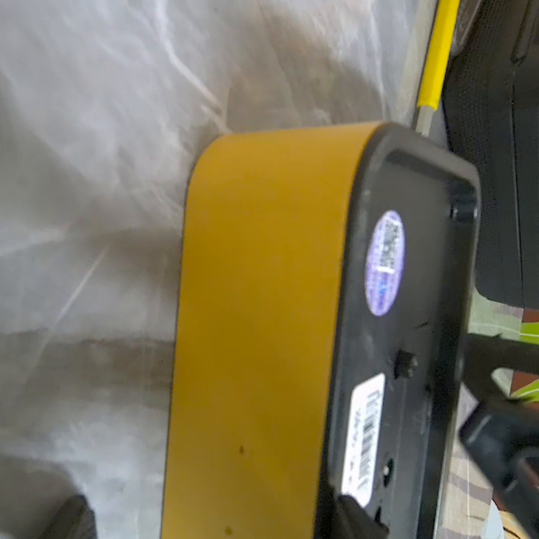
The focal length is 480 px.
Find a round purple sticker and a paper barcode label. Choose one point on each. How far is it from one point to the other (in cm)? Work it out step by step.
Round purple sticker: pixel (386, 239), depth ≈ 10.1 cm
Paper barcode label: pixel (367, 395), depth ≈ 10.1 cm
Gap across the image ≈ 3.1 cm
Depth gap = 10.1 - 10.1 = 0.0 cm
Total distance = √(gap across the image² + depth gap²) = √(3.1² + 0.0²) = 3.1 cm
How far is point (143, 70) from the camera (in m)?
0.097
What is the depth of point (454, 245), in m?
0.153
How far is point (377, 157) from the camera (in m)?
0.087
